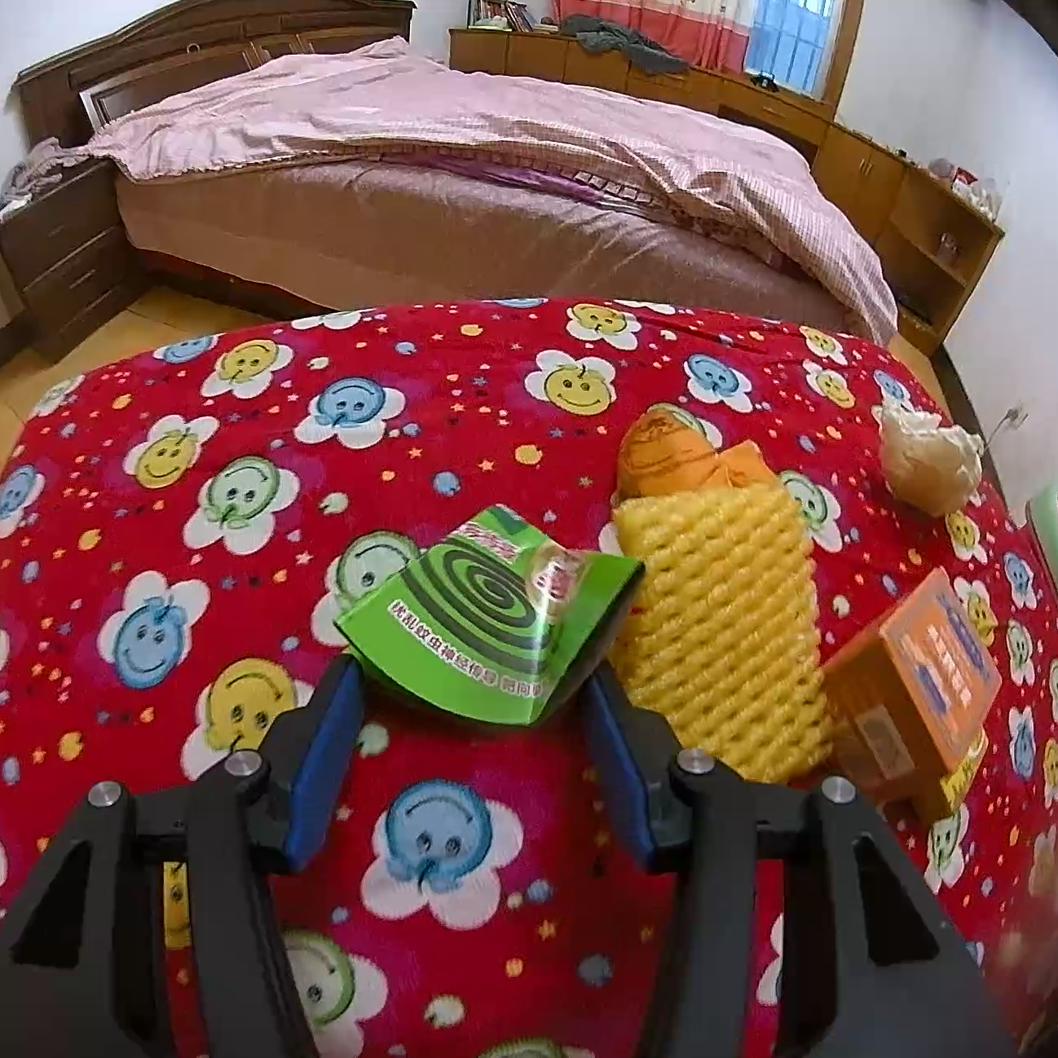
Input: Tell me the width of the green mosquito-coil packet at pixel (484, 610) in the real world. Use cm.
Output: 5.2
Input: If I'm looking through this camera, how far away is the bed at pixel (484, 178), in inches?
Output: 25.6
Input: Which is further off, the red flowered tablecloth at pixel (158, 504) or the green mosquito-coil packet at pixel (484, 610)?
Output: red flowered tablecloth
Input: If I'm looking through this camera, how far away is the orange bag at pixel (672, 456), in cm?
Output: 14.1
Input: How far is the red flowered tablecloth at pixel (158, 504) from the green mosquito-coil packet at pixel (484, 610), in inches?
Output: 4.8
